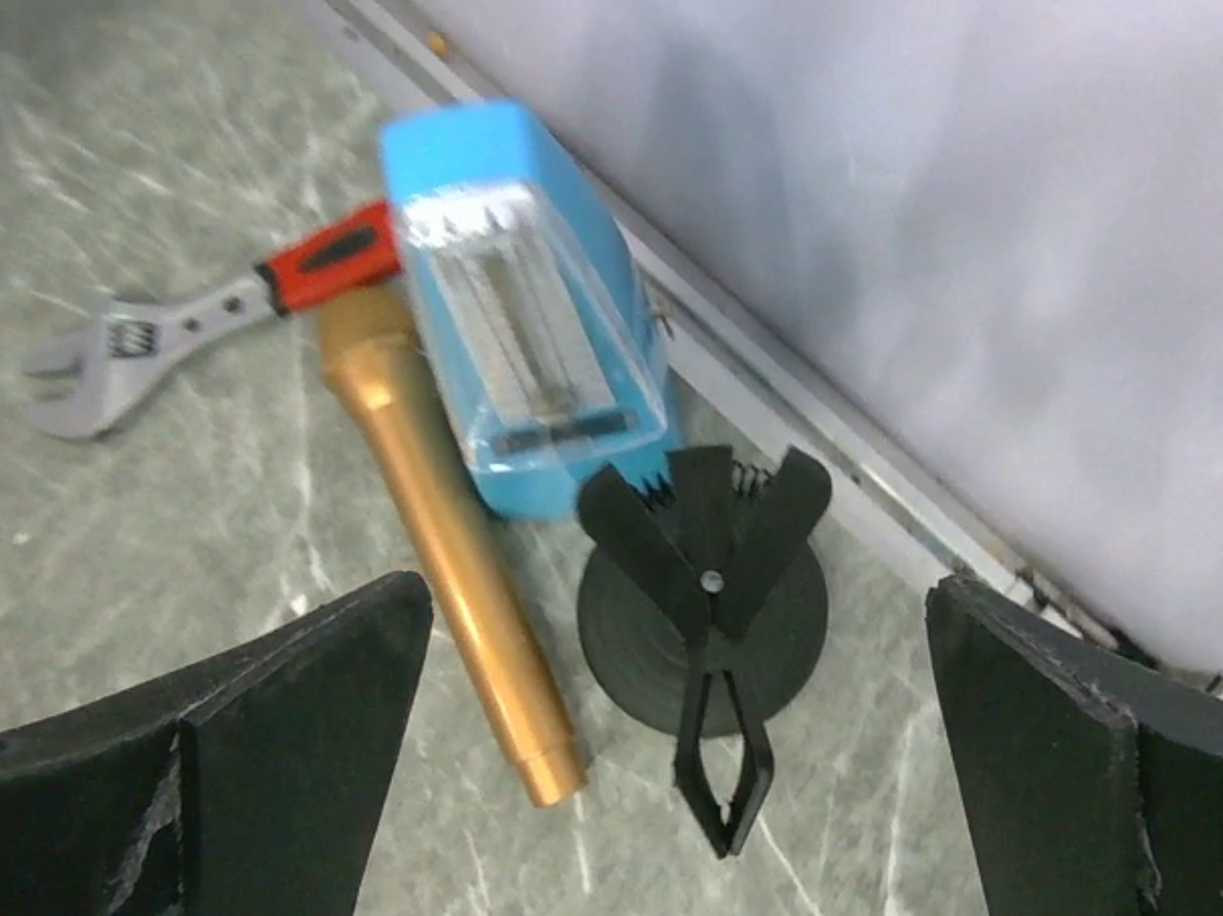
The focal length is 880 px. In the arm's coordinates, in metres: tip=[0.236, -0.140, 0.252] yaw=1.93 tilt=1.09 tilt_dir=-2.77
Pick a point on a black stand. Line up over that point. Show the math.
Black stand: at (707, 606)
Where the gripper would land: (683, 601)
Offset right in the picture ≈ 0.005 m
Offset up in the picture ≈ -0.001 m
Picture right, in the arm's axes = (cos(yaw), sin(yaw)) = (cos(1.93), sin(1.93)) = (-0.352, 0.936)
Picture up, in the arm's axes = (-sin(yaw), cos(yaw)) = (-0.936, -0.352)
Move = offset right * picture right + offset up * picture up = 0.005 * (-0.352, 0.936) + (-0.001) * (-0.936, -0.352) = (-0.001, 0.005) m
Target = tip + move = (0.236, -0.140) + (-0.001, 0.005) = (0.235, -0.135) m
Length of the move = sqrt((-0.001)^2 + 0.005^2) = 0.005 m
Lined up before the move (within 0.02 m)? 0.005 < 0.02, so yes
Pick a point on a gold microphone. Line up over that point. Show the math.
Gold microphone: at (445, 535)
Where the gripper would land: (683, 601)
Offset right in the picture ≈ -0.110 m
Offset up in the picture ≈ 0.043 m
Picture right, in the arm's axes = (cos(yaw), sin(yaw)) = (cos(1.93), sin(1.93)) = (-0.352, 0.936)
Picture up, in the arm's axes = (-sin(yaw), cos(yaw)) = (-0.936, -0.352)
Move = offset right * picture right + offset up * picture up = -0.110 * (-0.352, 0.936) + 0.043 * (-0.936, -0.352) = (-0.002, -0.118) m
Target = tip + move = (0.236, -0.140) + (-0.002, -0.118) = (0.234, -0.258) m
Length of the move = sqrt((-0.002)^2 + (-0.118)^2) = 0.118 m
Lined up before the move (within 0.02 m)? 0.118 >= 0.02, so no
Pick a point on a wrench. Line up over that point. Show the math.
Wrench: at (202, 323)
Where the gripper would land: (683, 601)
Offset right in the picture ≈ -0.238 m
Offset up in the picture ≈ 0.146 m
Picture right, in the arm's axes = (cos(yaw), sin(yaw)) = (cos(1.93), sin(1.93)) = (-0.352, 0.936)
Picture up, in the arm's axes = (-sin(yaw), cos(yaw)) = (-0.936, -0.352)
Move = offset right * picture right + offset up * picture up = -0.238 * (-0.352, 0.936) + 0.146 * (-0.936, -0.352) = (-0.053, -0.274) m
Target = tip + move = (0.236, -0.140) + (-0.053, -0.274) = (0.183, -0.414) m
Length of the move = sqrt((-0.053)^2 + (-0.274)^2) = 0.279 m
Lined up before the move (within 0.02 m)? 0.279 >= 0.02, so no
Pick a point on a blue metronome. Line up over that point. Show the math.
Blue metronome: at (525, 335)
Where the gripper would land: (683, 601)
Offset right in the picture ≈ -0.054 m
Offset up in the picture ≈ 0.089 m
Picture right, in the arm's axes = (cos(yaw), sin(yaw)) = (cos(1.93), sin(1.93)) = (-0.352, 0.936)
Picture up, in the arm's axes = (-sin(yaw), cos(yaw)) = (-0.936, -0.352)
Move = offset right * picture right + offset up * picture up = -0.054 * (-0.352, 0.936) + 0.089 * (-0.936, -0.352) = (-0.064, -0.082) m
Target = tip + move = (0.236, -0.140) + (-0.064, -0.082) = (0.172, -0.222) m
Length of the move = sqrt((-0.064)^2 + (-0.082)^2) = 0.104 m
Lined up before the move (within 0.02 m)? 0.104 >= 0.02, so no
